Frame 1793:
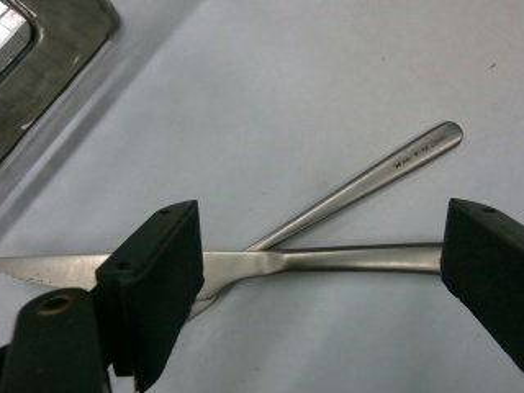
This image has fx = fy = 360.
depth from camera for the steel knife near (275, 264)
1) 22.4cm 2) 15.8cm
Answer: 2) 15.8cm
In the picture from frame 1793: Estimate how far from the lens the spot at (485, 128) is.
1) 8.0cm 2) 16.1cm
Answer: 2) 16.1cm
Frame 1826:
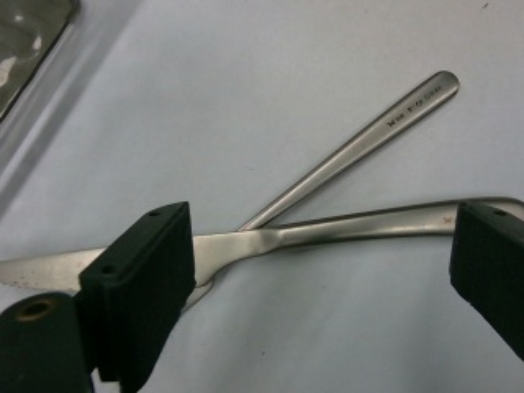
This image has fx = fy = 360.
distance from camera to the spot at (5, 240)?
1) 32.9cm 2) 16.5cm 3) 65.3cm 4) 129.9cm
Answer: 2) 16.5cm
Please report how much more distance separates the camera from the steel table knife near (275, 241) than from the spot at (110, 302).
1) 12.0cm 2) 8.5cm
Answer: 2) 8.5cm
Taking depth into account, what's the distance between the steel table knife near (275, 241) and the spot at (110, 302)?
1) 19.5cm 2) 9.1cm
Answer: 2) 9.1cm
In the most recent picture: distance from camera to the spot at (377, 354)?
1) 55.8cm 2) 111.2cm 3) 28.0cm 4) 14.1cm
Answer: 4) 14.1cm
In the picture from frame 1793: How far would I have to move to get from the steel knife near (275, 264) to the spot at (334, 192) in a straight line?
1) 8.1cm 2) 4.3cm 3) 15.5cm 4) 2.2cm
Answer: 2) 4.3cm
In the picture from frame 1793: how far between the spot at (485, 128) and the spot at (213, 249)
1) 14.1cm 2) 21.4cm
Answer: 1) 14.1cm
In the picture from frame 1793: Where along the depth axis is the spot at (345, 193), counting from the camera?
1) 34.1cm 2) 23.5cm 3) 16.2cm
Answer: 3) 16.2cm
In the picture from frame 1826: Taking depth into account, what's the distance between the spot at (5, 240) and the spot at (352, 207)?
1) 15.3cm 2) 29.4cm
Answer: 1) 15.3cm
